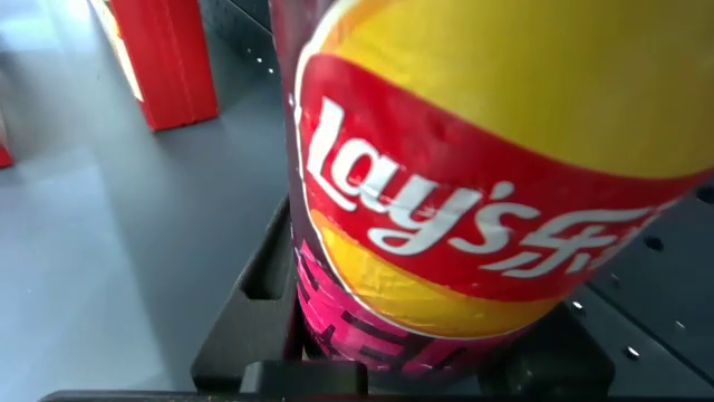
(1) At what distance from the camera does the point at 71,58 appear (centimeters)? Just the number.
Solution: 37.8
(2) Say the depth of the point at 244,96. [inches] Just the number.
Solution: 13.8
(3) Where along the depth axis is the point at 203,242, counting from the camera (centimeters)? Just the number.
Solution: 25.6
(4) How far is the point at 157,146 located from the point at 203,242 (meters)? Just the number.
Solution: 0.104
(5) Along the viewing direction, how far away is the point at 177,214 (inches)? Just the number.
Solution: 10.6
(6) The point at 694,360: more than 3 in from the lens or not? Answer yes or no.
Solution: yes
